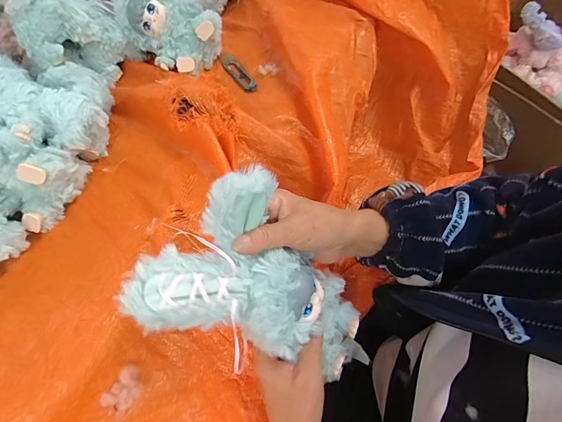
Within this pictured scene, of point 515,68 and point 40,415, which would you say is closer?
point 40,415

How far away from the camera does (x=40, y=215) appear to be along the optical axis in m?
0.38

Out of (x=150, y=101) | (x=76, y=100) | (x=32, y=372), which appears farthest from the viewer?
(x=150, y=101)

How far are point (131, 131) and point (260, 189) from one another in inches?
11.87

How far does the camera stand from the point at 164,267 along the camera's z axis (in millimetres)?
258

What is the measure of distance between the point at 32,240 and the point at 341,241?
353 mm

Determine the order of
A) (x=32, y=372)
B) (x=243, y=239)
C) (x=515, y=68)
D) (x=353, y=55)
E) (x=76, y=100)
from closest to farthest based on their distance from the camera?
(x=243, y=239) → (x=32, y=372) → (x=76, y=100) → (x=353, y=55) → (x=515, y=68)

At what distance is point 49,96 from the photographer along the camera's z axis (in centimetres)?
38.9

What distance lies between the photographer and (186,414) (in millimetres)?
354

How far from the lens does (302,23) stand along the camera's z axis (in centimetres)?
51.5

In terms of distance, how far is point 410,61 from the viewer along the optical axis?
57.8 cm

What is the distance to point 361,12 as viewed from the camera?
0.55 m

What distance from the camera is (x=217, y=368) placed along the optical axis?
35.7 centimetres

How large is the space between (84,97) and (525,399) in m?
0.51

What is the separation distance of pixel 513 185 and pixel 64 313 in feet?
1.57

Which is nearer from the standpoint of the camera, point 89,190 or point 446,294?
point 446,294

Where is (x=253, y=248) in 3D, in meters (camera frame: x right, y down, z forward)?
(-0.023, 0.031, 0.277)

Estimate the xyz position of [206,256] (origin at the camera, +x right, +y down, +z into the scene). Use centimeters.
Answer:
(-6.0, 3.6, 26.7)

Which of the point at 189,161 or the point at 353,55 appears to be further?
the point at 353,55

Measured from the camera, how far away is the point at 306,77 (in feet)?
1.47

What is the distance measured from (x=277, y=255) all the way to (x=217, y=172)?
17.4 cm

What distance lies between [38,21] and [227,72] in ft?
0.78

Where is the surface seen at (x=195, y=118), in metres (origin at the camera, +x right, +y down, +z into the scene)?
(-0.103, -0.111, 0.399)
